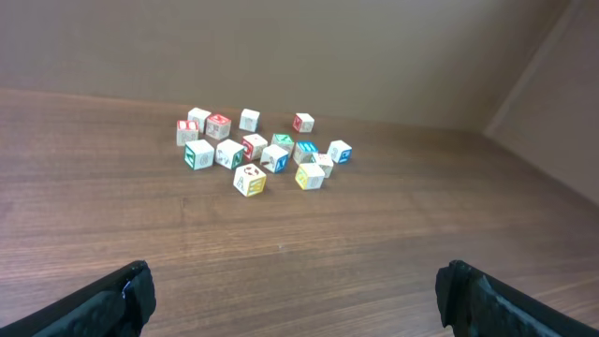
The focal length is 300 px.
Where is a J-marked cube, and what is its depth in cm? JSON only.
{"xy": [250, 177], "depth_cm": 39.7}
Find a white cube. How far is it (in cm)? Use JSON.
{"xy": [275, 155], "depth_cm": 46.2}
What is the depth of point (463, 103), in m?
0.884
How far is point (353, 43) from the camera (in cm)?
65.0
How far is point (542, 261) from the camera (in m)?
0.474
